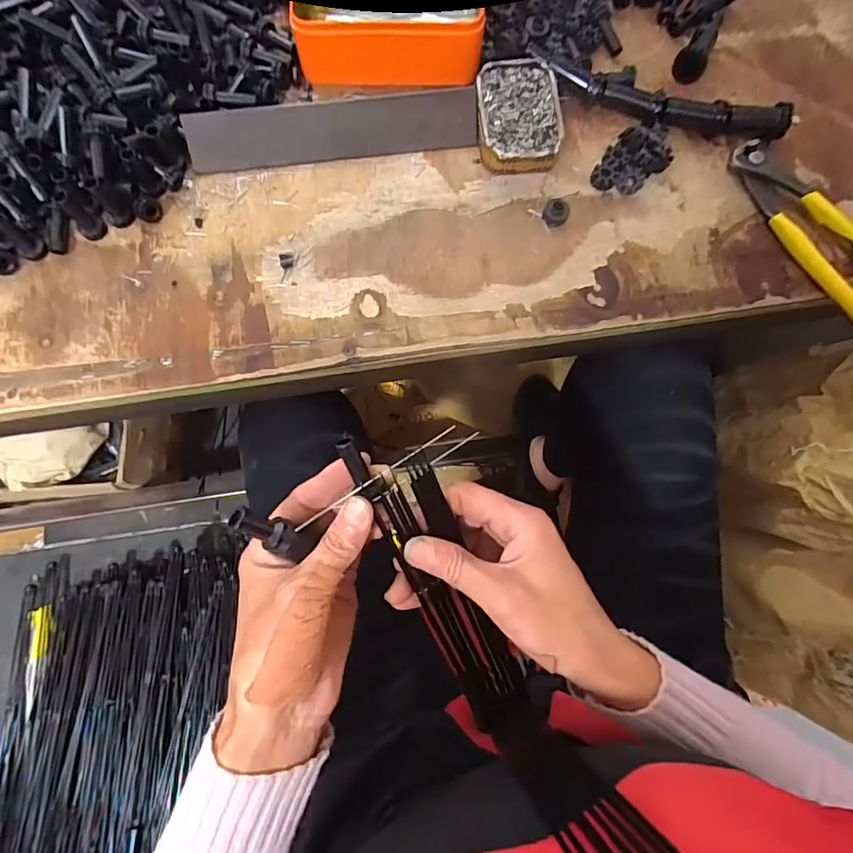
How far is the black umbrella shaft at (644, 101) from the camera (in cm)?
38.2
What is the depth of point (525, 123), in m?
0.37
